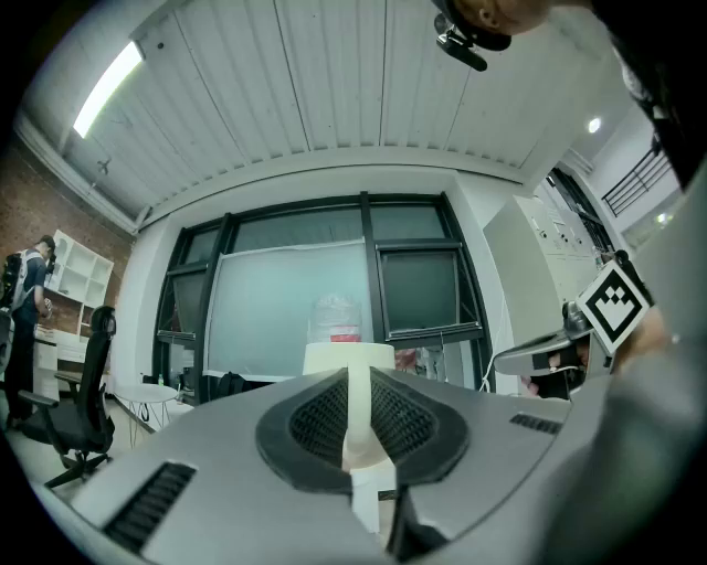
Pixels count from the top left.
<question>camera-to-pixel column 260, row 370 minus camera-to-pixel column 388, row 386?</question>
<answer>about 1.12 metres</answer>
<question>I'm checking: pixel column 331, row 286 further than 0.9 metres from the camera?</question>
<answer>yes</answer>
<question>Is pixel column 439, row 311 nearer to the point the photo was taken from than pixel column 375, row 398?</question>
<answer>no</answer>
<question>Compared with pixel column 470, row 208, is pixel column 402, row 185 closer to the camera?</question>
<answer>no</answer>
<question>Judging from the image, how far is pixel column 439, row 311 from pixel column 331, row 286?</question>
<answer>about 0.99 metres</answer>
